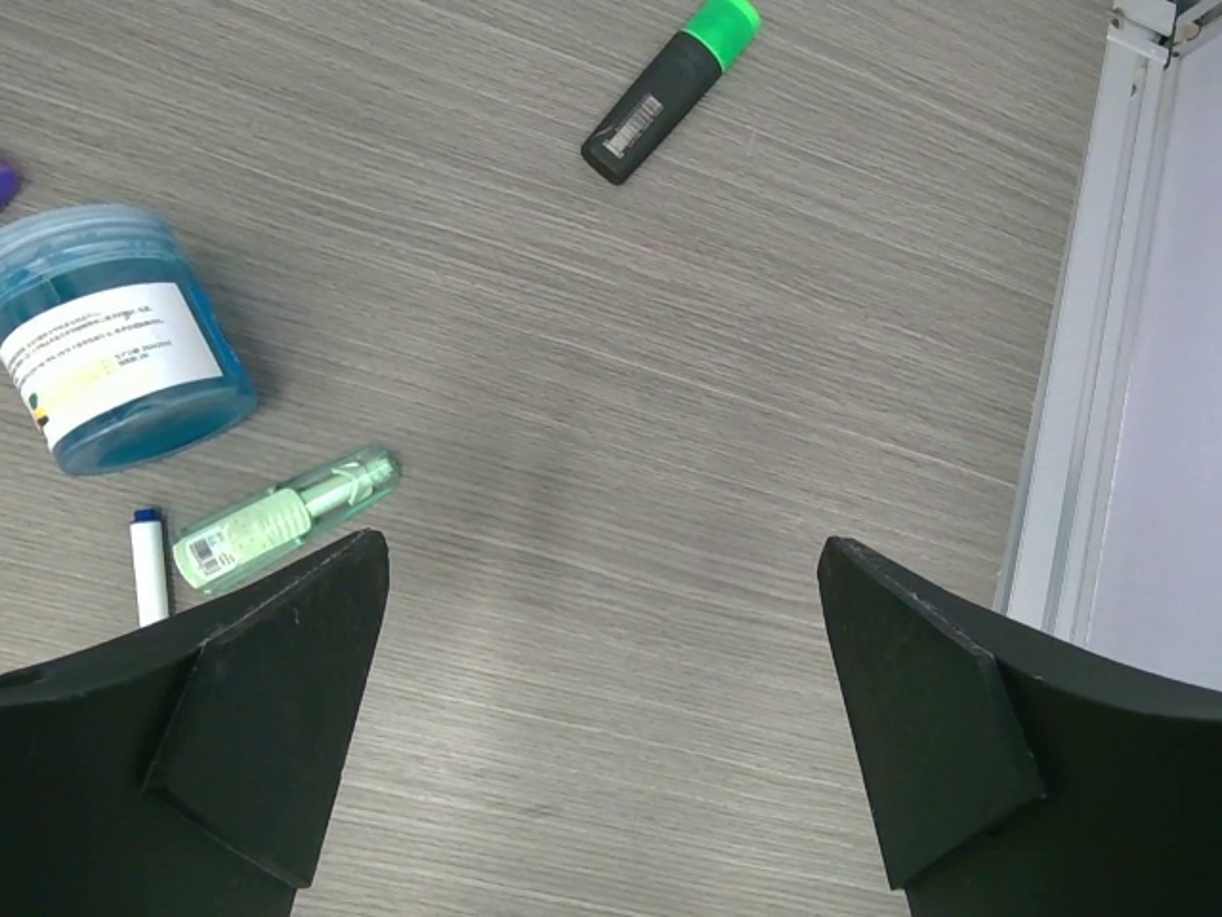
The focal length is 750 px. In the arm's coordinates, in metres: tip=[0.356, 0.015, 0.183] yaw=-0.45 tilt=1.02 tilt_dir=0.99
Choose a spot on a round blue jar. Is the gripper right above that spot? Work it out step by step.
Round blue jar: at (117, 354)
Where the gripper would land: (521, 551)
Gap right in the image ≈ -0.134 m
Gap up in the image ≈ 0.060 m
Image right, in the arm's axes = (cos(yaw), sin(yaw)) = (cos(-0.45), sin(-0.45)) = (0.900, -0.435)
Image up, in the arm's axes = (-sin(yaw), cos(yaw)) = (0.435, 0.900)
Move = gap right × image right + gap up × image up = -0.134 × (0.900, -0.435) + 0.060 × (0.435, 0.900) = (-0.095, 0.112) m
Goal = tip + move = (0.356, 0.015) + (-0.095, 0.112) = (0.261, 0.127) m
Distance to move = √((-0.095)² + 0.112²) = 0.147 m
Lined up (within 0.02 m)? 0.147 ≥ 0.02, so no
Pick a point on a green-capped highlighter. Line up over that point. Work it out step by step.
Green-capped highlighter: at (718, 33)
Where the gripper would land: (521, 551)
Gap right in the image ≈ 0.081 m
Gap up in the image ≈ 0.233 m
Image right, in the arm's axes = (cos(yaw), sin(yaw)) = (cos(-0.45), sin(-0.45)) = (0.900, -0.435)
Image up, in the arm's axes = (-sin(yaw), cos(yaw)) = (0.435, 0.900)
Move = gap right × image right + gap up × image up = 0.081 × (0.900, -0.435) + 0.233 × (0.435, 0.900) = (0.174, 0.174) m
Goal = tip + move = (0.356, 0.015) + (0.174, 0.174) = (0.530, 0.189) m
Distance to move = √(0.174² + 0.174²) = 0.246 m
Lined up before moving (within 0.02 m)? 0.246 ≥ 0.02, so no
